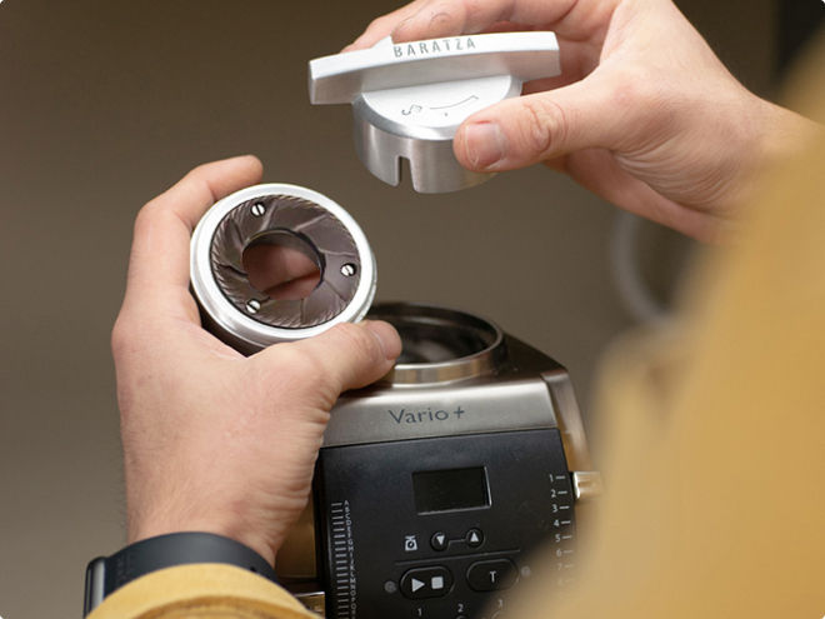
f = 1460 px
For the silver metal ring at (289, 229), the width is 6.5 cm.
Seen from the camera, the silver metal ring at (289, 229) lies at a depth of 52.5 cm.
